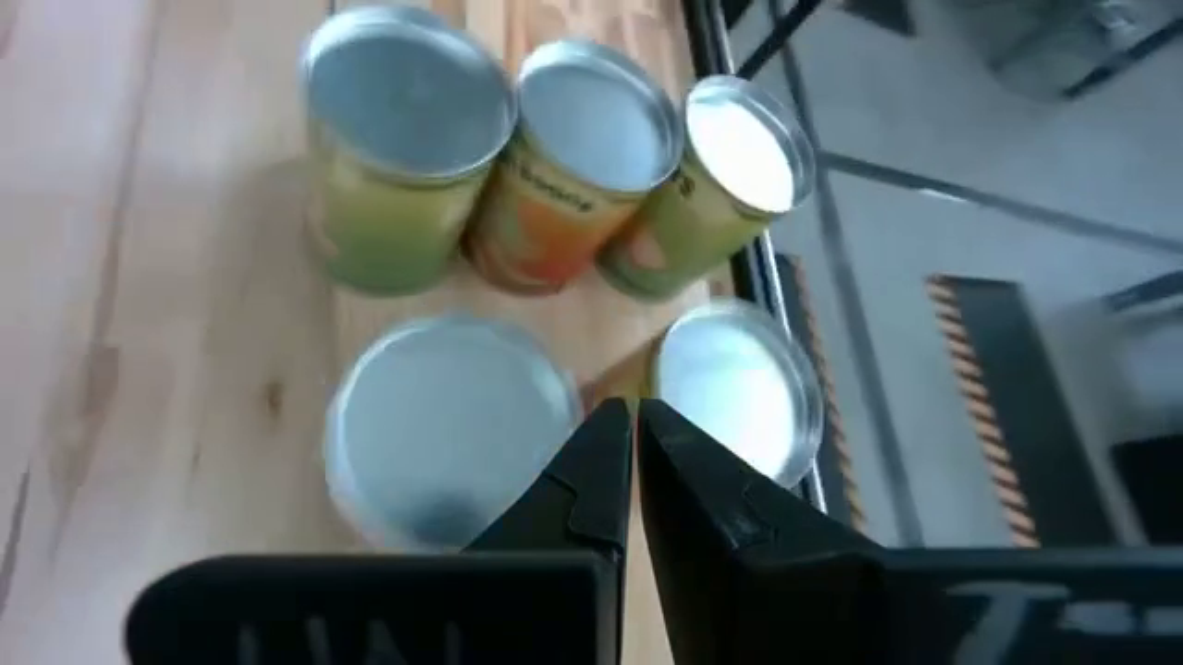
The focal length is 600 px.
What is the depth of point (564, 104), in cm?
21.9
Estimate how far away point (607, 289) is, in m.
0.32
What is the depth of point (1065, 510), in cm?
174.5
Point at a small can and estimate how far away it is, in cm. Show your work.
Location: (413, 102)
Edges: (310, 152), (504, 145)
Apparent size = sqrt((504 - 310)**2 + (152 - 145)**2) = 194 px
Real size ~ 6.1 cm
Distance = focal length * real size / apparent size = 600 * 6.1 / 194 = 18.9 cm
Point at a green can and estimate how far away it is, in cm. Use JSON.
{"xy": [742, 181], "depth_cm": 24.3}
